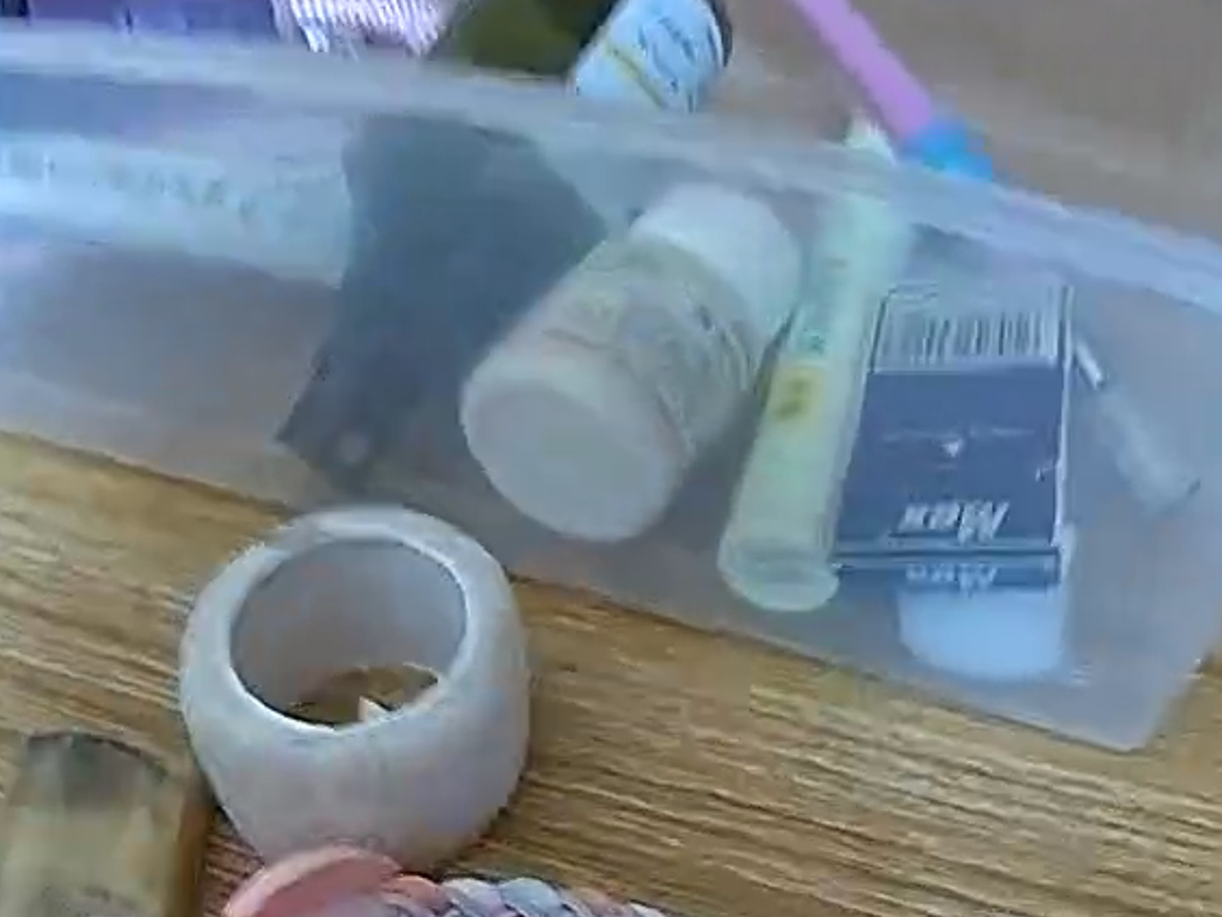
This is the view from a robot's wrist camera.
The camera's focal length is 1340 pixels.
1. From the camera's view, is the claim 'the white tape roll is not right of the small white bottle @ (618,384)' mistaken?
no
2. Which side edge of the image, left or right, would the white tape roll reach first if pushed sideways along the shortest route out?
left
3. If paint floods the photo upward from the bottom, does the small white bottle @ (618,384) stay clear of it longer than the white tape roll?
yes
4. Zoomed in at the bottom of this image and scrolling up, which of the white tape roll or the small white bottle @ (618,384) comes into view first?
the white tape roll
